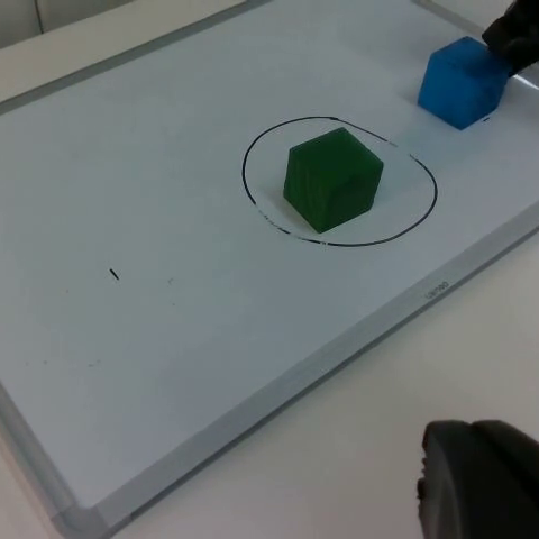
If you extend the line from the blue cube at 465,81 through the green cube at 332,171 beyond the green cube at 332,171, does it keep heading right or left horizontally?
left
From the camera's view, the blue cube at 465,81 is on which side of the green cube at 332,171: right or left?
right
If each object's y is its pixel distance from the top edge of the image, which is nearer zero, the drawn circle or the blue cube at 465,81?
the blue cube
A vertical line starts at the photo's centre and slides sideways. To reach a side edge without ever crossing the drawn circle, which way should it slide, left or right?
left
